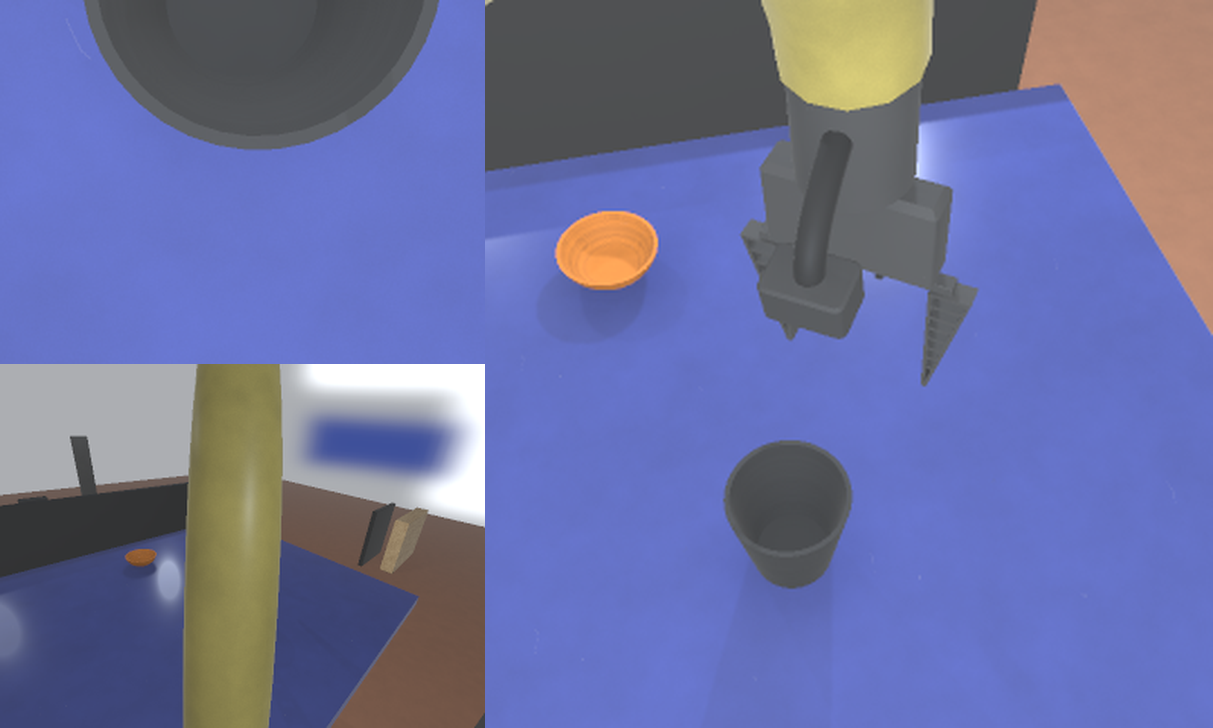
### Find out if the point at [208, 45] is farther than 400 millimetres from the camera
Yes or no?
No

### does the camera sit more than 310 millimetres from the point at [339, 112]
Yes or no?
No

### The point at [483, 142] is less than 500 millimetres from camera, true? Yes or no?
Yes

